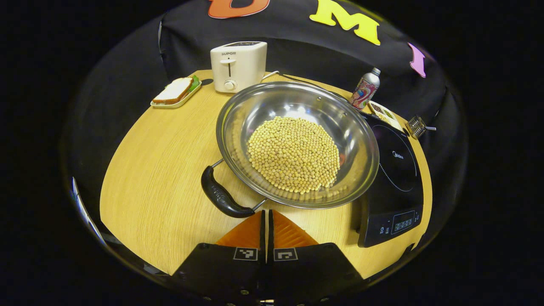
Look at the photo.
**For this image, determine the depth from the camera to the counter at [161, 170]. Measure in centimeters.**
It's about 18.9 centimeters away.

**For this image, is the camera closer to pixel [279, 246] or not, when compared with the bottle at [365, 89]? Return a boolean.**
true

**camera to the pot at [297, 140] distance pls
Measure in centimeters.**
23.9 centimeters.

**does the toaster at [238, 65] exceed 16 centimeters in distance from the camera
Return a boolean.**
true

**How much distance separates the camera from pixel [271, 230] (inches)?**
Estimated at 3.9 inches.

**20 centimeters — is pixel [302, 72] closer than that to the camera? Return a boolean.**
false

